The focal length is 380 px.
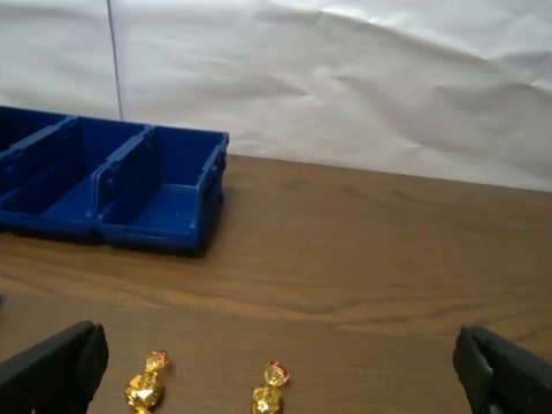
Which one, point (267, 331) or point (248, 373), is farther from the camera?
point (267, 331)

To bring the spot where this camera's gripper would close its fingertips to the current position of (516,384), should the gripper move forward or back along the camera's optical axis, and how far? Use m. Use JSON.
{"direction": "back", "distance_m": 0.025}

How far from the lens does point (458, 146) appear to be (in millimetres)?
592

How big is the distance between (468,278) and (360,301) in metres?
0.136

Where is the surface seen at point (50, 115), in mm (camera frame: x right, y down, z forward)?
(-284, -115, 479)

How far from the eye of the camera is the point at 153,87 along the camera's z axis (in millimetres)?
579

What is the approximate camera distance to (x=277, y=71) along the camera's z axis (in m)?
0.554

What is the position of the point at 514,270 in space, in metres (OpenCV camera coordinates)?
(0.272, 0.073, 0.419)

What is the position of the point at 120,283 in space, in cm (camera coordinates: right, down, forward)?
(-14.2, 7.0, 34.5)

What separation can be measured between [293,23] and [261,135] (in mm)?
170

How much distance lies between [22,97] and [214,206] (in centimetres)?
41.4

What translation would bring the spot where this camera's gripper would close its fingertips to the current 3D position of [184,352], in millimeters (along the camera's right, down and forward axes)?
(-72, 80, 189)

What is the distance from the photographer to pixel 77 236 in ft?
1.244

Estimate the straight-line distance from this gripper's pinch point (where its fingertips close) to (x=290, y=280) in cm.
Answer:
27.5

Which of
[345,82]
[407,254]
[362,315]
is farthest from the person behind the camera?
[345,82]

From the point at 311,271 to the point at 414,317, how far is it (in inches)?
4.22

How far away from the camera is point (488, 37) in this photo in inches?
20.07

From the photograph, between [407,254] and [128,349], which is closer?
[128,349]

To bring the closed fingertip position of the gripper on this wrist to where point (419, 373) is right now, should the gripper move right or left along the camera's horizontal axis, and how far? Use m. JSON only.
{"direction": "right", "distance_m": 0.110}

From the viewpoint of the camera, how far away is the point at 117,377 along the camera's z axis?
266 mm

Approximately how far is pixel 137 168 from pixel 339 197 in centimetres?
27.0

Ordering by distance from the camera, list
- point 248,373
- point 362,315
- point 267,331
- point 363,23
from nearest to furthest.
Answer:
1. point 248,373
2. point 267,331
3. point 362,315
4. point 363,23

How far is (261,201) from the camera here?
500 mm

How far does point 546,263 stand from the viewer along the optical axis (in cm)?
43.7

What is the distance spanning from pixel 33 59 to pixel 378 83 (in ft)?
1.696

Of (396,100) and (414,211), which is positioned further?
(396,100)

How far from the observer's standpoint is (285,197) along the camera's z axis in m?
0.519
